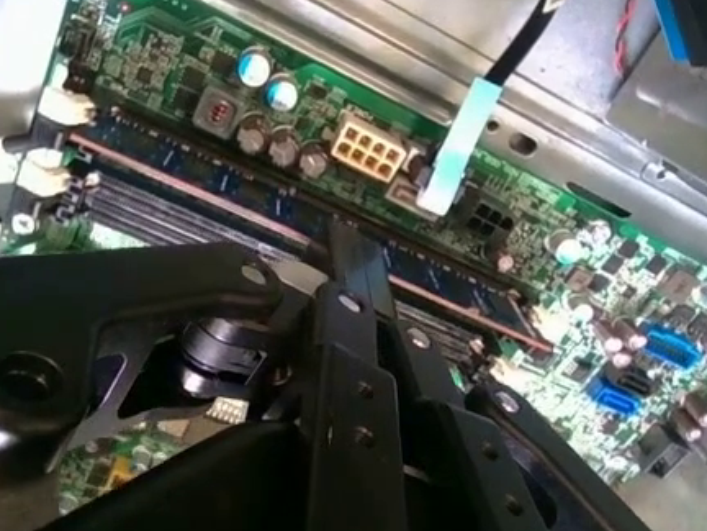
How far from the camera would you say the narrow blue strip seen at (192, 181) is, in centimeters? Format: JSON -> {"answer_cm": 15.8}
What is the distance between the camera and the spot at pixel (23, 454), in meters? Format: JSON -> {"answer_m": 0.064}
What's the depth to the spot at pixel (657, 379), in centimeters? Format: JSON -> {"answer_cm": 23.2}
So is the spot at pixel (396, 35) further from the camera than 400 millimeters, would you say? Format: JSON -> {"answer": false}
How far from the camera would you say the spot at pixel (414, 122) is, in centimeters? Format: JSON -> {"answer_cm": 18.4}
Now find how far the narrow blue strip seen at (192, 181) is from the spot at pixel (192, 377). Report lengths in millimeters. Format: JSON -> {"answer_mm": 67}
